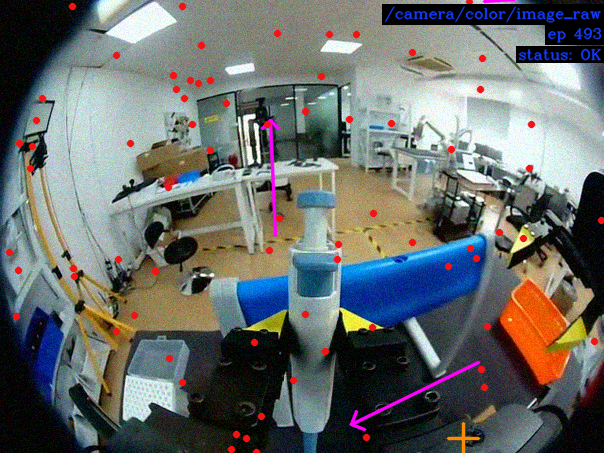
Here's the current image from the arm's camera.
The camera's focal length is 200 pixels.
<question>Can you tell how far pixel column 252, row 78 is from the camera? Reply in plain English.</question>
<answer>Approximately 12.9 ft.</answer>
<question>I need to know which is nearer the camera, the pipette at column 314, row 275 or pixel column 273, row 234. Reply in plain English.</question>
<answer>the pipette at column 314, row 275</answer>
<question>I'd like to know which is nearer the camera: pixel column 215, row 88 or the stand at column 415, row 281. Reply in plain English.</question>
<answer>The closer one is the stand at column 415, row 281.</answer>
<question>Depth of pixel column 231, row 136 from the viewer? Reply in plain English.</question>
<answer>Pixel column 231, row 136 sits about 15.5 ft away.</answer>
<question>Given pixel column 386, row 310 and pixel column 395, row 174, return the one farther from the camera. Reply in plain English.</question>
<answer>Pixel column 395, row 174 is the farther one.</answer>
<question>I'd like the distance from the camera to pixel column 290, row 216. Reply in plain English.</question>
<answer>8.2 ft, roughly.</answer>
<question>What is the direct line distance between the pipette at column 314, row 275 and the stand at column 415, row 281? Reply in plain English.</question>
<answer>About 0.4 ft, straight-line.</answer>
